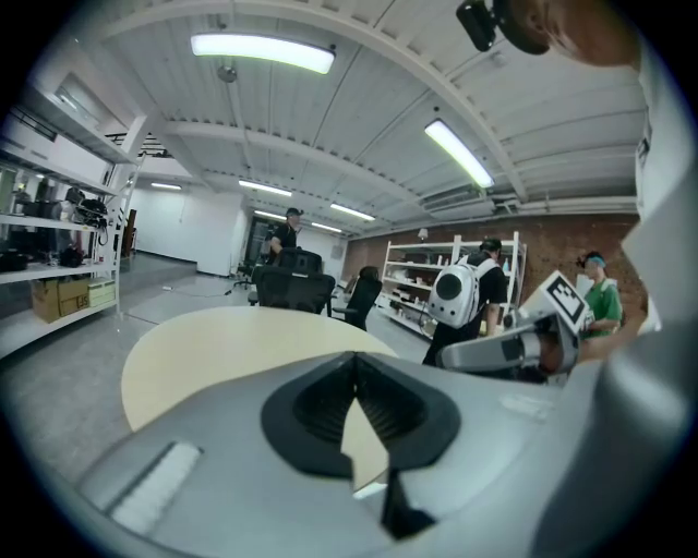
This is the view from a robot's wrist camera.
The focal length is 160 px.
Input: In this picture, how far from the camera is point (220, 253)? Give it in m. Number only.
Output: 3.97
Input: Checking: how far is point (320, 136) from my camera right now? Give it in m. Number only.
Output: 1.88
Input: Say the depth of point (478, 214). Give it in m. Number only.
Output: 2.46
